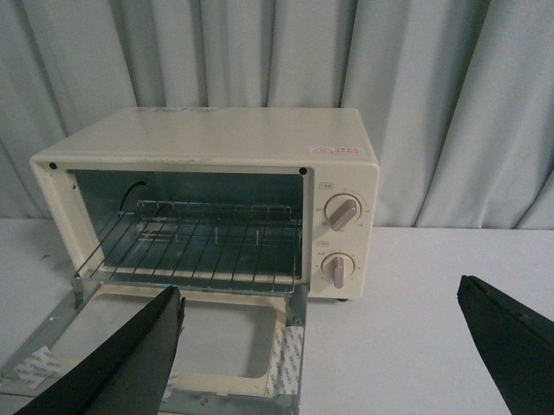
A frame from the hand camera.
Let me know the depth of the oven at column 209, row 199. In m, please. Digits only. 0.563
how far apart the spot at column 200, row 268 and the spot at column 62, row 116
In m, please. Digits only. 0.319
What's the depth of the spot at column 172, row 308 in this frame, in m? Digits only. 0.094
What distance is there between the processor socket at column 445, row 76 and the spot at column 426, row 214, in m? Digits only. not found
